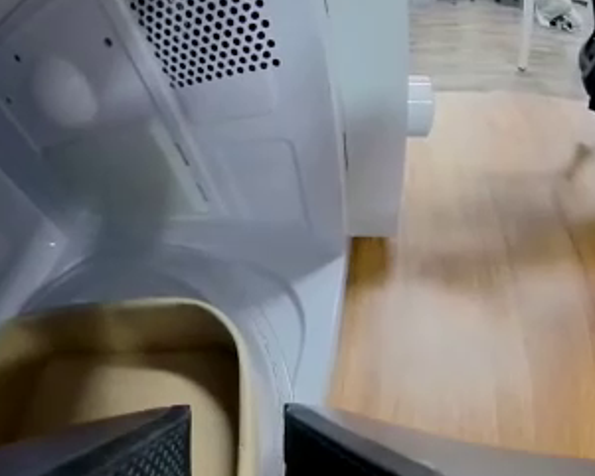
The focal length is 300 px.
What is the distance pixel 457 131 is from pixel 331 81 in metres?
0.264

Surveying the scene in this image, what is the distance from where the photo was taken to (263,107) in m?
0.116

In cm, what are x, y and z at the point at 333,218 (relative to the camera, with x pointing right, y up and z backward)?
(1.9, 1.0, -15.8)

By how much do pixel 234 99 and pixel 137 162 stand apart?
0.239 feet

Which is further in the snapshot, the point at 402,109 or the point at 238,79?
the point at 402,109

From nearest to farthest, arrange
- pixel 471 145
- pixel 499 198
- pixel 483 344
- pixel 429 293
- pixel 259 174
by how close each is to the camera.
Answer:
pixel 259 174 → pixel 483 344 → pixel 429 293 → pixel 499 198 → pixel 471 145

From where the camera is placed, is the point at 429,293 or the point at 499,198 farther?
the point at 499,198

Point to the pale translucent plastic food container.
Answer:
(91, 386)

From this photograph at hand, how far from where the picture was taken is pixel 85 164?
15.6 centimetres

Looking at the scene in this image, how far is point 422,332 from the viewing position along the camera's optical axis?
7.26 inches

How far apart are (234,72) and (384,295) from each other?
0.166 m

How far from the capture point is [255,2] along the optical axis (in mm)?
86

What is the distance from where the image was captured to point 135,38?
0.096 meters

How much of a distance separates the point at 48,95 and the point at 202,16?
0.341 feet

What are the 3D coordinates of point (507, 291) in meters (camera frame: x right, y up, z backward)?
(0.146, -0.034, -0.191)

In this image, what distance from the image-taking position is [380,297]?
20.5 cm

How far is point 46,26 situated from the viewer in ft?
0.296

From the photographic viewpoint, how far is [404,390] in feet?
0.535
